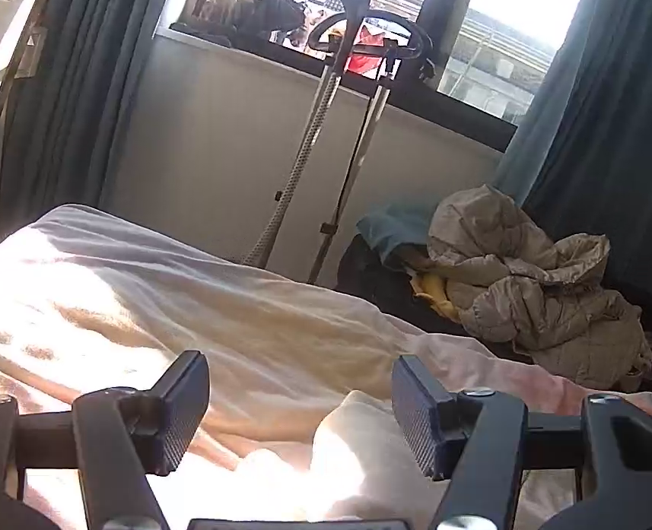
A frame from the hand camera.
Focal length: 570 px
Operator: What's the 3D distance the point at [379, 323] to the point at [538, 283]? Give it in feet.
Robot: 3ft
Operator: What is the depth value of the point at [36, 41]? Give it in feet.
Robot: 5ft
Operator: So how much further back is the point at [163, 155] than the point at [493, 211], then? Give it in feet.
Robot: 1ft
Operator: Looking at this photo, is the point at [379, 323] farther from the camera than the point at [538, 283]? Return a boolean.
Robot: false
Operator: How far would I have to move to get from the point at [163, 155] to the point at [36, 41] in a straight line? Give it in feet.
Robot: 2ft
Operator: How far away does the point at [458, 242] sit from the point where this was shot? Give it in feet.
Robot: 5ft
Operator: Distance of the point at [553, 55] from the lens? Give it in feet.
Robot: 6ft
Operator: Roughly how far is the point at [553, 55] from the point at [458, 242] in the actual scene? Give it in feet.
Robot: 3ft
